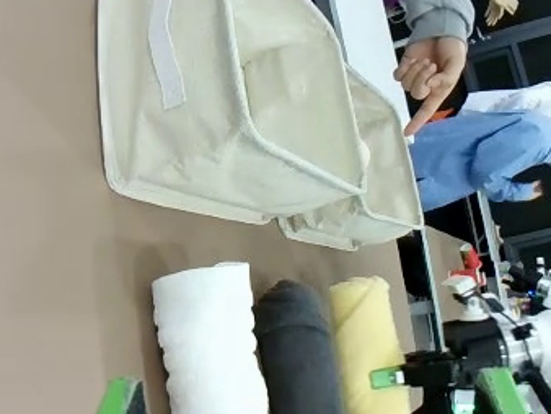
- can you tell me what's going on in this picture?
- a robot gripper with green tips is at a row of rolled towels on a brown table, next to cream fabric bins, with people and another robot arm in the background.
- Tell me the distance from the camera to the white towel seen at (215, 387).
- 17.4 inches
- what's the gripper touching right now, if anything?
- the yellow rolled towel
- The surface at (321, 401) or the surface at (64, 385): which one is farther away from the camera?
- the surface at (321, 401)
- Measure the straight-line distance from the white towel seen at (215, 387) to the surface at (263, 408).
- 2.2 inches
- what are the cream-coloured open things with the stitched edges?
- fabric storage bins
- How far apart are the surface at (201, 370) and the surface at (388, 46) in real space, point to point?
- 58.7 inches
